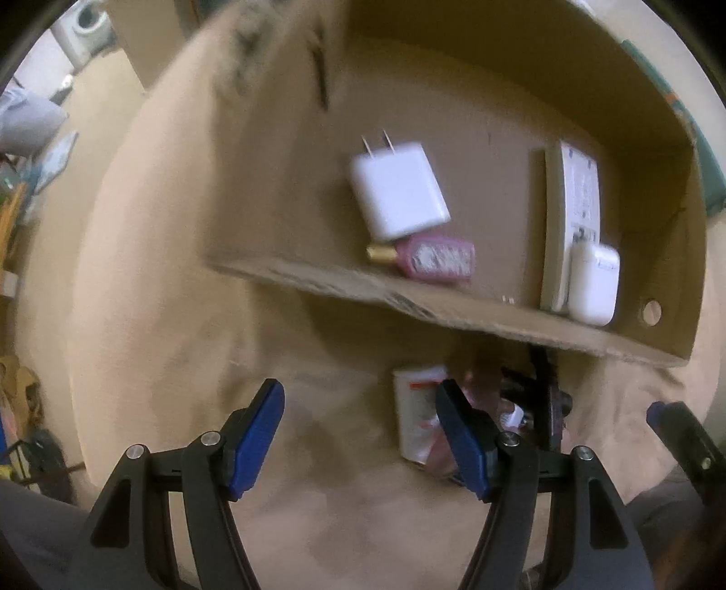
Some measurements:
depth at point x=135, y=361 (inches)	4.7
measured distance point x=450, y=337 to point x=151, y=334 (inches)	6.6
true distance point x=249, y=361 to point x=379, y=459 (inches)	3.3
point x=249, y=361 distance from lens (inches)	5.1
depth reading for point x=379, y=459 (inches)	5.2
point x=450, y=337 depth value (inches)	5.8
3D distance between point x=135, y=361 and point x=154, y=440 (inches)	1.8
